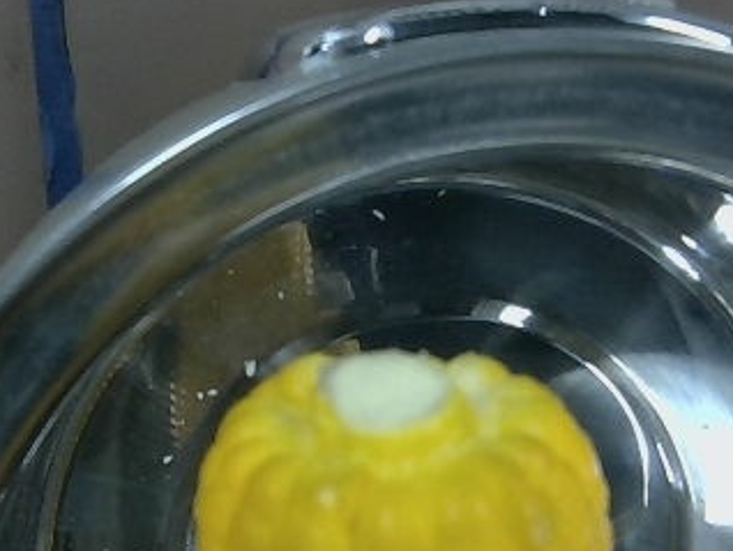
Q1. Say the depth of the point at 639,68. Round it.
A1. The camera is 16 cm from the point at 639,68.

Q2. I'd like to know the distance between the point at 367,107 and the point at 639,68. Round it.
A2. approx 4 cm

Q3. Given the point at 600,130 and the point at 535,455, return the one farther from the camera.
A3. The point at 600,130 is more distant.

